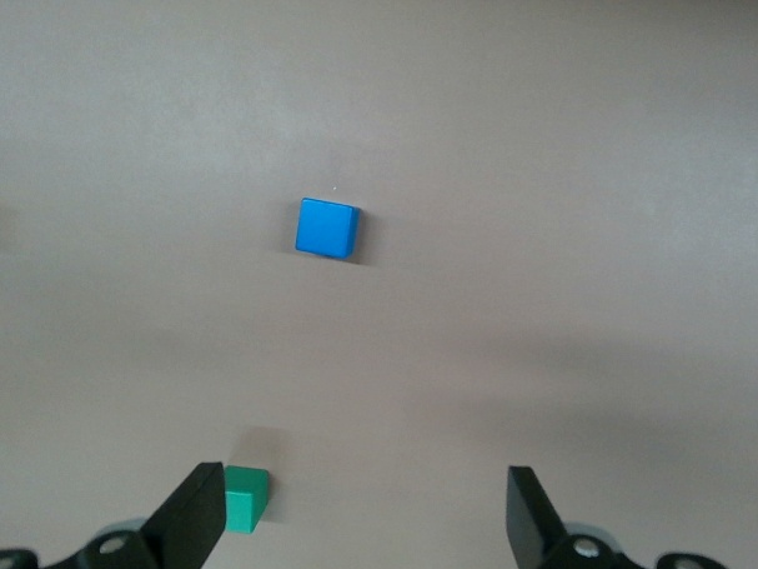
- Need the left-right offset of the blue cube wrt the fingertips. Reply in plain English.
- Looks like 5.6 centimetres left.
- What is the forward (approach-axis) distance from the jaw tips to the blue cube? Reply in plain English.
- Estimated 31.0 centimetres.
